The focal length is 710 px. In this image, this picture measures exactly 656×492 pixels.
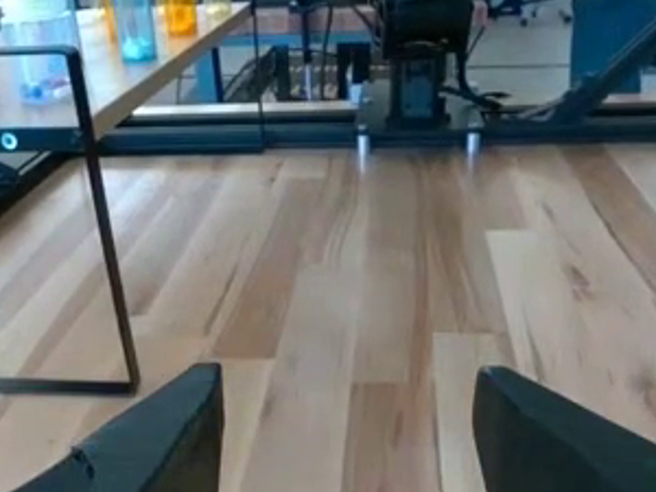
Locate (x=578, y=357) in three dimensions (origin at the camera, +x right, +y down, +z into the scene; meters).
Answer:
(0.135, 0.060, 0.386)

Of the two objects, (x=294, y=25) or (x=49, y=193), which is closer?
(x=49, y=193)

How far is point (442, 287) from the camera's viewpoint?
460 mm

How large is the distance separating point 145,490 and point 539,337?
368 mm

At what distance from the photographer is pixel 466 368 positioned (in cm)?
38.1

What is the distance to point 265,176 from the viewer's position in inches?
26.17

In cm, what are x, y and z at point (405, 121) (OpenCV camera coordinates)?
(7.7, -12.4, 72.1)

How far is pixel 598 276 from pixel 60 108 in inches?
13.43

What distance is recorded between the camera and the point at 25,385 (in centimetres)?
37.9

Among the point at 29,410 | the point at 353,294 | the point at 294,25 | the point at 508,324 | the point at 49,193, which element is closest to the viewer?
the point at 29,410

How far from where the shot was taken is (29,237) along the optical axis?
0.560m

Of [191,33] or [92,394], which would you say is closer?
[92,394]

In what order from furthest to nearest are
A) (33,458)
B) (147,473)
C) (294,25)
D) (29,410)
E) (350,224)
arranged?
1. (294,25)
2. (350,224)
3. (29,410)
4. (33,458)
5. (147,473)

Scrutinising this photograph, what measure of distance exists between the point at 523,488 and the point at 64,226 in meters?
0.552

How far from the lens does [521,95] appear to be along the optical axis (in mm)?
835

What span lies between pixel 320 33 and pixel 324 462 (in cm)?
150.5

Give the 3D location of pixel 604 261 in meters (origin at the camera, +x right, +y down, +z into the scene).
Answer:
(0.186, 0.011, 0.485)

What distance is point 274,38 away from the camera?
1728mm

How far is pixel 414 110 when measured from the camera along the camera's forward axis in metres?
0.714

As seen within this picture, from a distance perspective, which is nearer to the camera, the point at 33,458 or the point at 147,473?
the point at 147,473

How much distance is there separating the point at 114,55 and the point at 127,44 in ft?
0.108

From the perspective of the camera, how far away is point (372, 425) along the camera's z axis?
340 mm

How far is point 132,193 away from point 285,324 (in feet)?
0.909
